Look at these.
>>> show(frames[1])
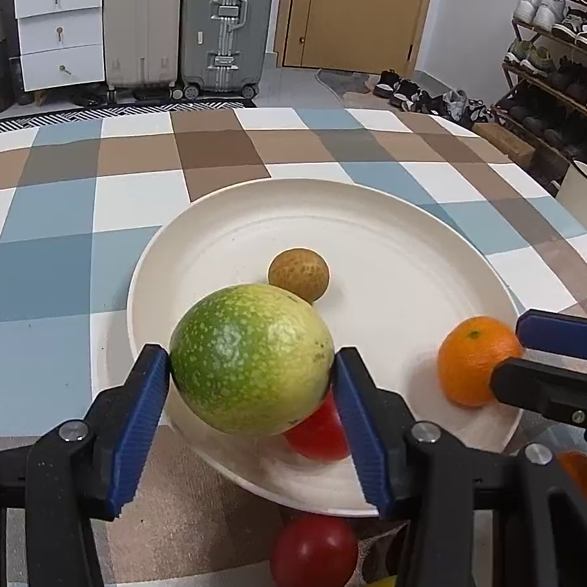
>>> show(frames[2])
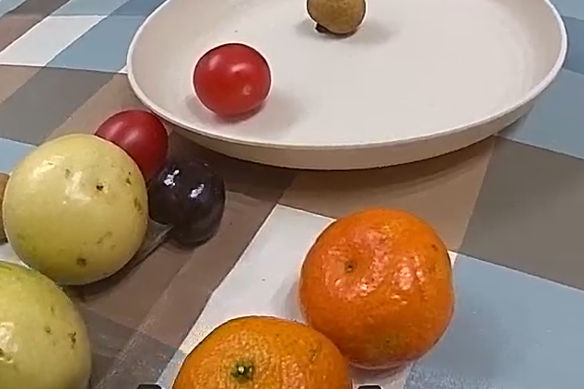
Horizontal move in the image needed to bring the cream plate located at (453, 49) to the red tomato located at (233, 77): left.
